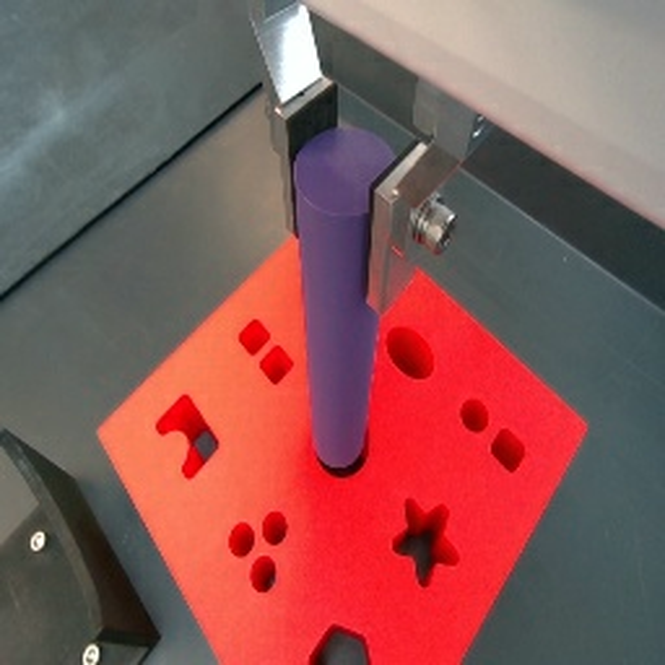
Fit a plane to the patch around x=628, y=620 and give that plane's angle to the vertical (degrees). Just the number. 90
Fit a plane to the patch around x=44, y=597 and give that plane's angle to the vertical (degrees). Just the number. 89
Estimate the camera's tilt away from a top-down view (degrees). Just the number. 32
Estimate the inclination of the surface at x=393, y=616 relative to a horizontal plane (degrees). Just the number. 0
